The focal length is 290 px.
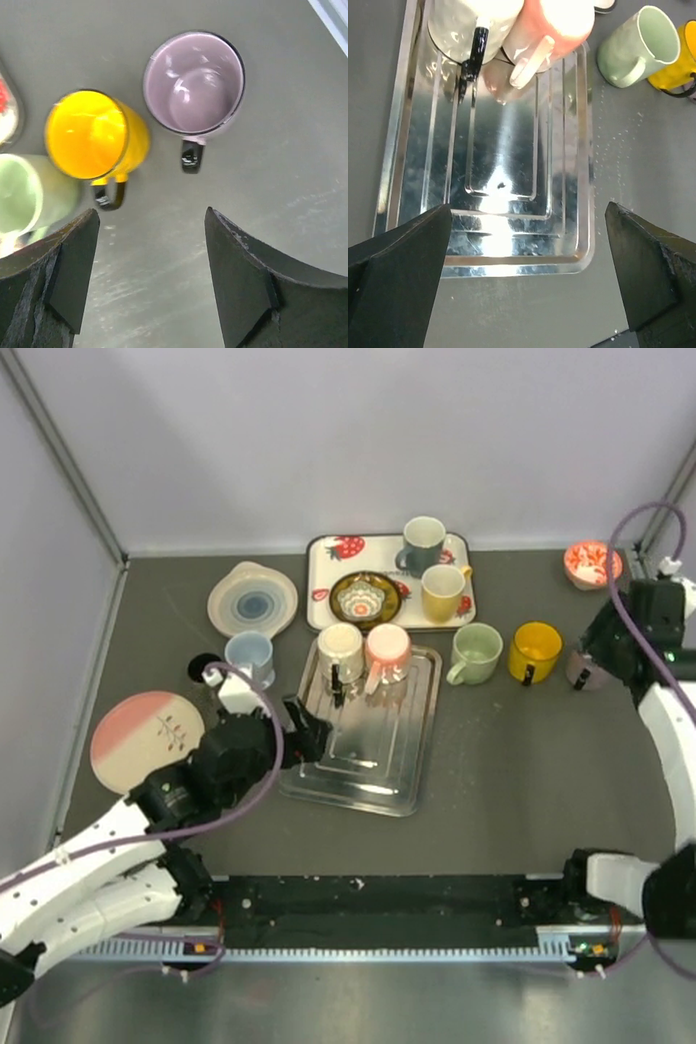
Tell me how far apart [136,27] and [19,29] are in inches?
6.77

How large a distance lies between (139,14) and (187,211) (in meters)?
0.246

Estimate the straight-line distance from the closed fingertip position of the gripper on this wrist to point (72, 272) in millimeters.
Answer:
55

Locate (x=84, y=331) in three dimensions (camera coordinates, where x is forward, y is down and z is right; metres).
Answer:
(0.372, 0.211, -0.120)

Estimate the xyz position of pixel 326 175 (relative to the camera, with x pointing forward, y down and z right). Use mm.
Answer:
(310, 1, 163)

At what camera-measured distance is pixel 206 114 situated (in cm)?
33.3

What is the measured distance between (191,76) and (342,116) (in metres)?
0.167

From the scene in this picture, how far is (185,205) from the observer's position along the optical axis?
0.340 metres

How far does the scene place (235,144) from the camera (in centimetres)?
32.7

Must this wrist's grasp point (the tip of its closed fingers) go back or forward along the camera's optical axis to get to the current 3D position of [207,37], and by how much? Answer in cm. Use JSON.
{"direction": "forward", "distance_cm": 9.7}

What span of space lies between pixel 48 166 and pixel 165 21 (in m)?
0.219

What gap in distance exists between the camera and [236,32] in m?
0.324

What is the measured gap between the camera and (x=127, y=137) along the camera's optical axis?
0.263 metres

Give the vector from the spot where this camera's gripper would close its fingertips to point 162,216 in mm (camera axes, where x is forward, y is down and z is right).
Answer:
(198, 30, -3)

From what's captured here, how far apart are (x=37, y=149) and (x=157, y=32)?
0.717 feet

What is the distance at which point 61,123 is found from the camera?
0.287m

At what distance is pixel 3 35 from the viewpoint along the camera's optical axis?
384 millimetres

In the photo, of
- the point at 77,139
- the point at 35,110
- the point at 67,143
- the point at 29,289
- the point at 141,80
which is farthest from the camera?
the point at 35,110

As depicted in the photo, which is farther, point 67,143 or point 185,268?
point 185,268

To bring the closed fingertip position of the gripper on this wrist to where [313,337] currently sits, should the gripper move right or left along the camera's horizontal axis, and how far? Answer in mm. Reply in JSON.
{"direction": "right", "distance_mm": 39}

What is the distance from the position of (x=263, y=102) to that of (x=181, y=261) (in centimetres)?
20.8

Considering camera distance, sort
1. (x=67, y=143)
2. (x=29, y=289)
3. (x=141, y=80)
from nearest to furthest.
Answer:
(x=29, y=289), (x=67, y=143), (x=141, y=80)

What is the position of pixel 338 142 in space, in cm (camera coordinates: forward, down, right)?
(30.7, -3.3, 17.3)

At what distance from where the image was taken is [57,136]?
11.22 inches

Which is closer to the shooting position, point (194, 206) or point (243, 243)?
point (243, 243)

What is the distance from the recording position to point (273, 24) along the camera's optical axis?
31.7 cm

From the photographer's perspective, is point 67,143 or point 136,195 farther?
point 136,195
